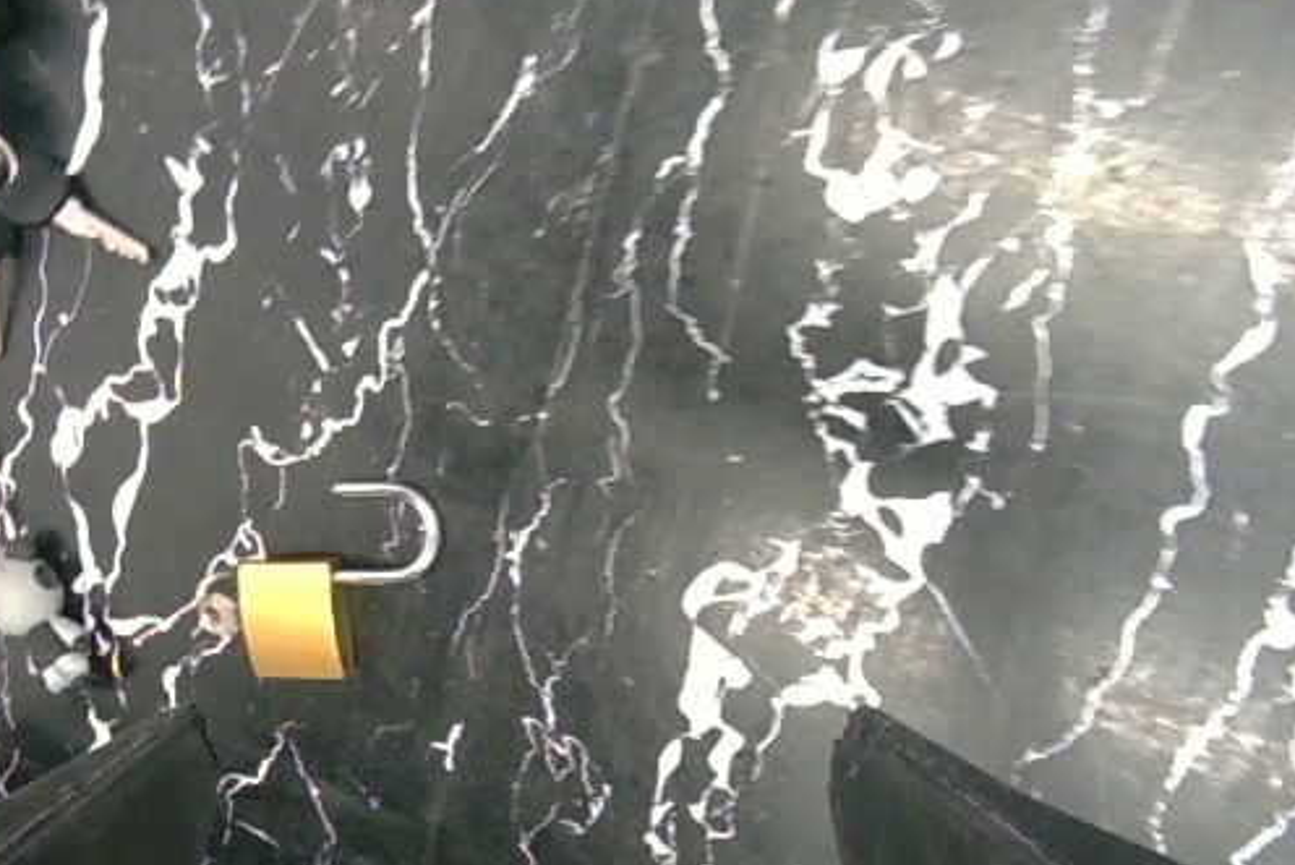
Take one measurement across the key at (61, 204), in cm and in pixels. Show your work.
True size ≈ 4.8 cm
Edges: (12, 178), (150, 251)
Size in the image = √((150 - 12)² + (251 - 178)²) = 156 px
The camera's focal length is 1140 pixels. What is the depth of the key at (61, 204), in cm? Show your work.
Distance from the camera = focal length · true size / size in the image = 1140 · 4.8 / 156 = 35.1 cm
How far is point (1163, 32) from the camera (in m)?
0.246
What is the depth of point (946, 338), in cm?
27.6
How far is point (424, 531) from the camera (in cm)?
33.4
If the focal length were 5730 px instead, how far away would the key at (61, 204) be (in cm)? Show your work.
Distance from the camera = focal length · true size / size in the image = 5730 · 4.8 / 156 = 176.3 cm
